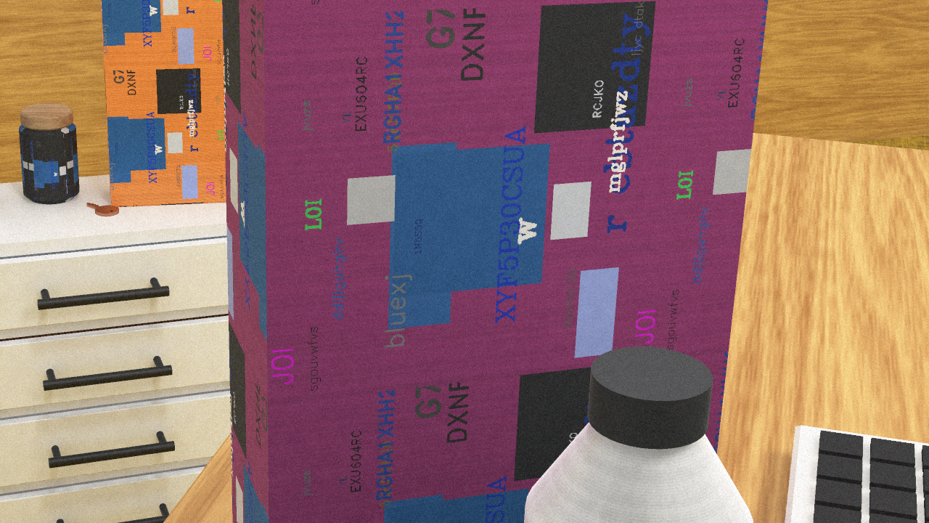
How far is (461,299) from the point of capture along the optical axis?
0.465m

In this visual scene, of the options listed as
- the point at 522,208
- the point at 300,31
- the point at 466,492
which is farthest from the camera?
the point at 466,492

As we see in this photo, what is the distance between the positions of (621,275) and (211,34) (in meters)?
1.264

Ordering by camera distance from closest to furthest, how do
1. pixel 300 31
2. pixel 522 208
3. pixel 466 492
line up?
pixel 300 31 < pixel 522 208 < pixel 466 492

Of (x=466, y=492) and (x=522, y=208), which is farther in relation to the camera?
(x=466, y=492)

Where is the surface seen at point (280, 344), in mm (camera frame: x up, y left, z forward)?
(-24, 52, 452)

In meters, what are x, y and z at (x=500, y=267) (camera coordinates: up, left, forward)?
(-0.002, -0.011, 0.466)

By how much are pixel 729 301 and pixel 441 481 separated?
0.106m

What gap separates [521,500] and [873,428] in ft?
0.693

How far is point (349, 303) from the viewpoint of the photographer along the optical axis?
1.490 feet

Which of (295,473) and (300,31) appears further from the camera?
(295,473)

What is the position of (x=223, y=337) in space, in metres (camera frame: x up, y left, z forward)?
(-0.083, 0.263, 1.734)

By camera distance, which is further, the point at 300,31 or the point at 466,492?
the point at 466,492

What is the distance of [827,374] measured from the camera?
694 millimetres

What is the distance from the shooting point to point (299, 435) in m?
0.465

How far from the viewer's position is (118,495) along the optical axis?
5.776ft

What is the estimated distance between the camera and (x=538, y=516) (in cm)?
39.8

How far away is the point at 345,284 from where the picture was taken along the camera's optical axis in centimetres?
45.1

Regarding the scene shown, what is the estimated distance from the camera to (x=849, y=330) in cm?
73.9

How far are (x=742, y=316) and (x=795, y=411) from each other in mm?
95

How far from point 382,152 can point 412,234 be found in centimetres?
2.7

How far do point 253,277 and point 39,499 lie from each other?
1.353 m

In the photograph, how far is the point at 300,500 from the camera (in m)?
0.474
